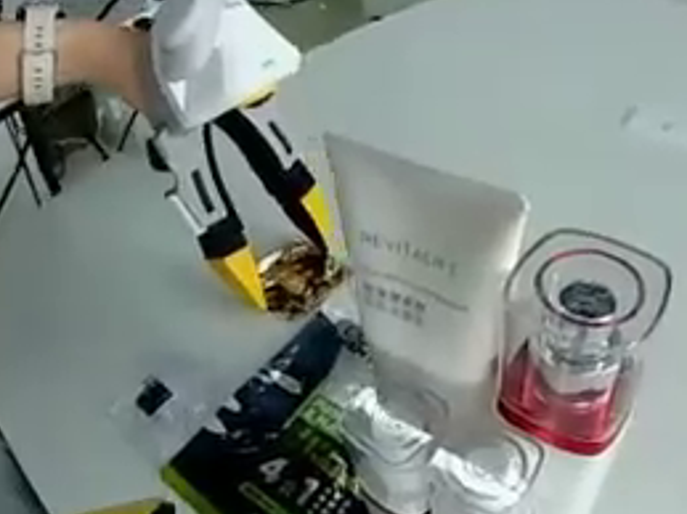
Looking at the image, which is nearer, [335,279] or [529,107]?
[335,279]

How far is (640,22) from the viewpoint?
742 millimetres

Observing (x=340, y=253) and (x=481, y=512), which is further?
(x=340, y=253)

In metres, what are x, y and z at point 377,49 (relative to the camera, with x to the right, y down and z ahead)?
(0.036, -0.278, 0.718)

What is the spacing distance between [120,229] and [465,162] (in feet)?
1.02

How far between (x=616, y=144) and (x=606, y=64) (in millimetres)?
213

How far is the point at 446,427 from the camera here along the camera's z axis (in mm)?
153

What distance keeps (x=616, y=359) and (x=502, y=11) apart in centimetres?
81.5

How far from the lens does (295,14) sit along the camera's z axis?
11.078 feet

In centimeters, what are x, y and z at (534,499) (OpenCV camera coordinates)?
(5.5, 7.5, 15.3)

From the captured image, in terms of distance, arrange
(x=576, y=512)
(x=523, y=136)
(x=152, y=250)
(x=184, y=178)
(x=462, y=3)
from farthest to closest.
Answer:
1. (x=462, y=3)
2. (x=523, y=136)
3. (x=152, y=250)
4. (x=184, y=178)
5. (x=576, y=512)

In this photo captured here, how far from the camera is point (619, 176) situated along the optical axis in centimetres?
42.9

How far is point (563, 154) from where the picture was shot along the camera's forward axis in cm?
46.4

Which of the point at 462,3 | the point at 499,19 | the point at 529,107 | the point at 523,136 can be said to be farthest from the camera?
the point at 462,3

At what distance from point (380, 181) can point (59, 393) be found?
308 mm

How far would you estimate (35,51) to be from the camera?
0.29 m

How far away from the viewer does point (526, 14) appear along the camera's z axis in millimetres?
784

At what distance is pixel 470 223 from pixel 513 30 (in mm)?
704

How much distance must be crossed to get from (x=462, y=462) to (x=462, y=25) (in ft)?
2.46

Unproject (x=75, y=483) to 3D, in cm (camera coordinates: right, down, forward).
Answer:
(-16.8, 12.9, 28.9)

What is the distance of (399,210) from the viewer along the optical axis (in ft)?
0.48

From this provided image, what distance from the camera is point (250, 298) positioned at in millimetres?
361

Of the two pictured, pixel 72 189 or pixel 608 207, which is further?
pixel 72 189
